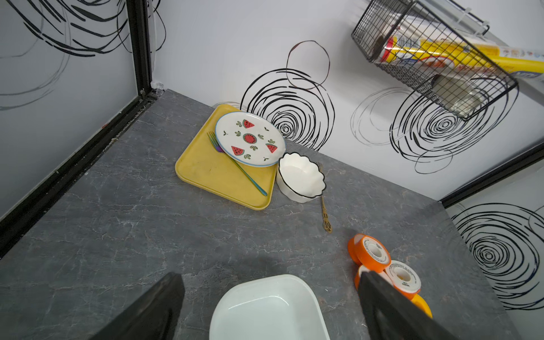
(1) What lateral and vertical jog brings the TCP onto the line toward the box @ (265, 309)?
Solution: Left by 0.3 in, down by 9.9 in
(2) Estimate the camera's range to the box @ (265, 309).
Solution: 12.7 in
